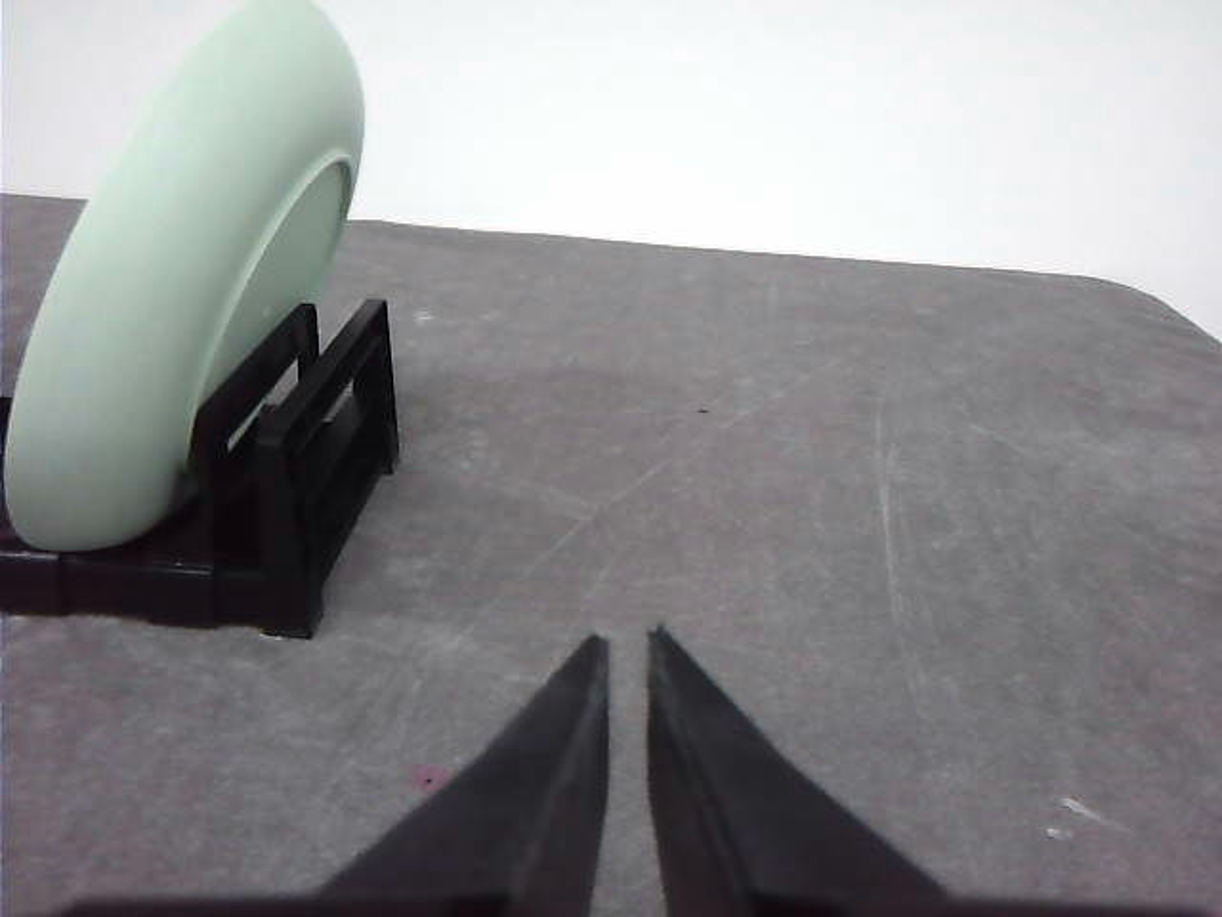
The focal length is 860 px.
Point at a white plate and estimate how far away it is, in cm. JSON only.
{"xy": [210, 228], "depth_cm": 22.2}
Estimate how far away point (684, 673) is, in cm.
11.0
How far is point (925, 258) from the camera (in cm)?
72.0
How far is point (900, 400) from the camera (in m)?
0.495
